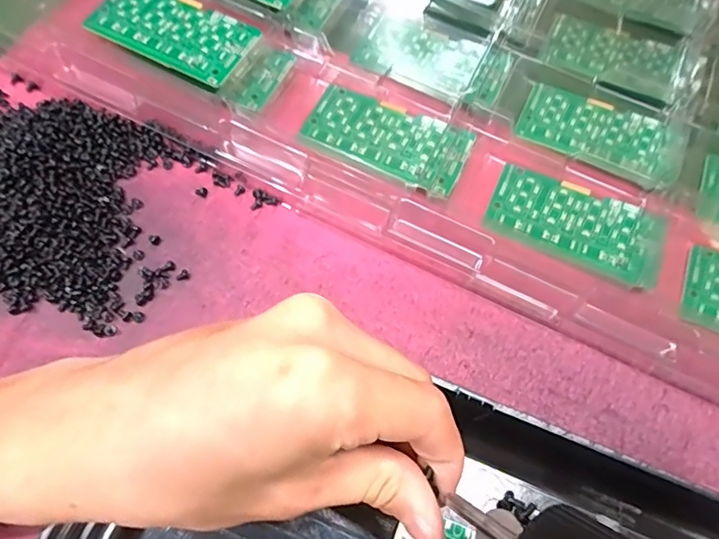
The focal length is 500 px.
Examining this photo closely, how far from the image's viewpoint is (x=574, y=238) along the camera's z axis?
0.898 ft

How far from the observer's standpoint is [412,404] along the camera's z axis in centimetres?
14.5

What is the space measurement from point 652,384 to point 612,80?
0.195 m

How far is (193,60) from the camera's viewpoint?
28.2 cm

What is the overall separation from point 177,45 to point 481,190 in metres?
0.191

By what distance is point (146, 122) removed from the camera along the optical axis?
281mm

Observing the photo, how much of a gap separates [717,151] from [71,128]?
37.9cm

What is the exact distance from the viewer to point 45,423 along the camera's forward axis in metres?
0.145

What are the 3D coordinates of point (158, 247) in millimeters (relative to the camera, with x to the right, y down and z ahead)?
(-105, -12, 263)

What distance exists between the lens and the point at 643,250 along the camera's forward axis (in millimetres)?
272

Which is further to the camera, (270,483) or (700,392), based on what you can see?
(700,392)

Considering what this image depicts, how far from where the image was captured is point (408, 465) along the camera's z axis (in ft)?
0.533

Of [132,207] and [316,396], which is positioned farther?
[132,207]

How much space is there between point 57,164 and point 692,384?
34.5 cm

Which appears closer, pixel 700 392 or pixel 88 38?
pixel 700 392

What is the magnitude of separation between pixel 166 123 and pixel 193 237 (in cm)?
7.1

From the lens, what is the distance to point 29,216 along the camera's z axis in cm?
25.0

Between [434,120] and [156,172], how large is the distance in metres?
0.161

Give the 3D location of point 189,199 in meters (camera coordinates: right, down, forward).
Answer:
(-0.093, -0.038, 0.275)

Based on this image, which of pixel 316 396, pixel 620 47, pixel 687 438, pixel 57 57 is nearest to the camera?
pixel 316 396

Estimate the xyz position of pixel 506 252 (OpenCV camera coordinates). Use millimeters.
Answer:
(80, -9, 274)

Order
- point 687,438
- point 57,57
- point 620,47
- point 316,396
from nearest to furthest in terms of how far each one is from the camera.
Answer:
point 316,396, point 687,438, point 57,57, point 620,47

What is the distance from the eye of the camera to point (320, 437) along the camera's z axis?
12.9 centimetres
